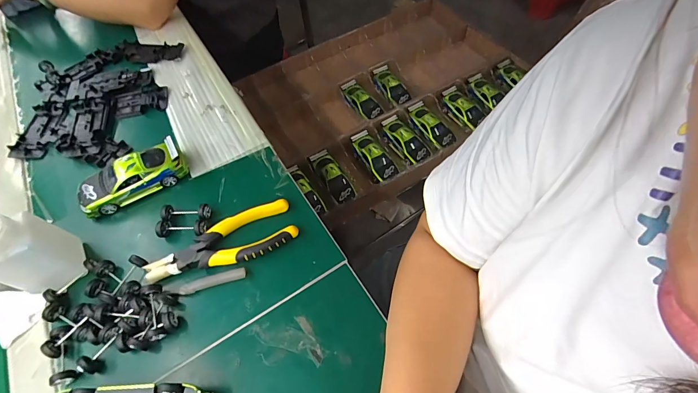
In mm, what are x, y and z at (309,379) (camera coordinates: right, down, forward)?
(-37, 171, 324)

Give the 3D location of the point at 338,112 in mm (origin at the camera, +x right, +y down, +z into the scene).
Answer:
(-24, -196, 803)

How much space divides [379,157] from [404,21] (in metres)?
0.485

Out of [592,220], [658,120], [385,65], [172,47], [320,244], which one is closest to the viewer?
[658,120]

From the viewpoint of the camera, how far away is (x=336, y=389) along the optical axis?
1.044ft

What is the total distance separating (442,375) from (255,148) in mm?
350

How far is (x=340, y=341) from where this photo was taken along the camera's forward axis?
34.0cm

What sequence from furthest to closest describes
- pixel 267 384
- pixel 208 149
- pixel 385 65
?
pixel 385 65, pixel 208 149, pixel 267 384

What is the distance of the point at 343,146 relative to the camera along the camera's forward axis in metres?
0.721

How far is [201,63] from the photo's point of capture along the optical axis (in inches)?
22.00

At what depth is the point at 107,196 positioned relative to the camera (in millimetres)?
410

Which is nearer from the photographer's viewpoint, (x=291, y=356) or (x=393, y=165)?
(x=291, y=356)

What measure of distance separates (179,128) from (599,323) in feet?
1.683

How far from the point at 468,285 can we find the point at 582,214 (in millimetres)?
147

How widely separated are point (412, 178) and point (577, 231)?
1.581ft

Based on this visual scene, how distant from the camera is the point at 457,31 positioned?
856 millimetres

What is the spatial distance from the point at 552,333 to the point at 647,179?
0.121m

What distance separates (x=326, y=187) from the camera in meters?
0.679

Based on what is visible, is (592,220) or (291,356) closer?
(592,220)

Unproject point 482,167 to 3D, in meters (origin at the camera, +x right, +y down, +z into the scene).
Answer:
(0.104, -0.023, 0.270)

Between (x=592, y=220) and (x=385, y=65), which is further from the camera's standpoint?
(x=385, y=65)

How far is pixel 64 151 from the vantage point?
0.470m

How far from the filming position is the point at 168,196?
44.2cm
